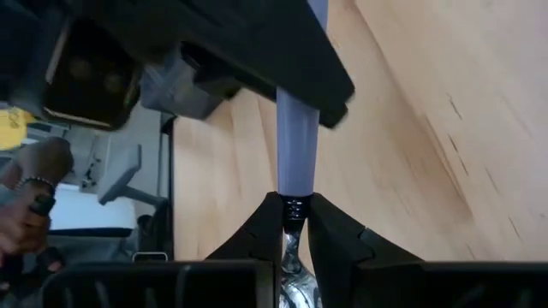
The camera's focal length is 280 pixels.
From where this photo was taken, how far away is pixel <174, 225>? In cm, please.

Maybe 39.2 cm.

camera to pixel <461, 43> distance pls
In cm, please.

The depth is 18.0 cm.

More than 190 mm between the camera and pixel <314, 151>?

No.

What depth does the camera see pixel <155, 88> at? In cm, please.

34.3 cm, roughly.

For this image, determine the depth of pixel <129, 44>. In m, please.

0.093 m, roughly.

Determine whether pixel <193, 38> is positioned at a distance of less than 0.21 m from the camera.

Yes.

